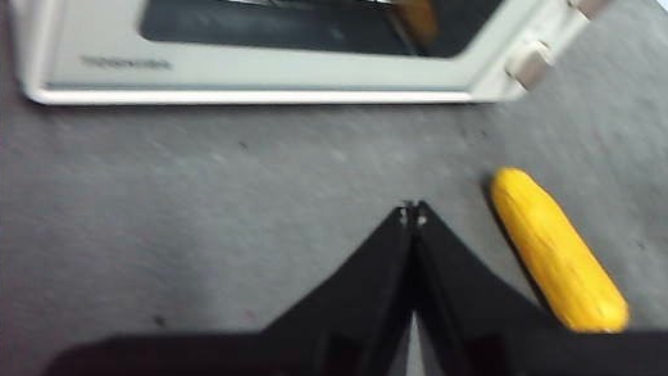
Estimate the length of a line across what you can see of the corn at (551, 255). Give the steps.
True span ≈ 4.4 cm
Endpoints: (526, 274), (579, 236)
Span in pixels = sqrt((579 - 526)^2 + (274 - 236)^2) = 65 px
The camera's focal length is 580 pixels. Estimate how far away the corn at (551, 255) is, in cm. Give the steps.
Depth = focal length * true span / span in pixels = 580 * 4.4 / 65 = 39.3 cm
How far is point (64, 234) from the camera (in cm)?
27.2
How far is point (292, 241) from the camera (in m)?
0.330
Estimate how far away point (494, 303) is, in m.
0.085
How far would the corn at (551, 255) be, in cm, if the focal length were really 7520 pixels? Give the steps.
Depth = focal length * true span / span in pixels = 7520 * 4.4 / 65 = 509.0 cm
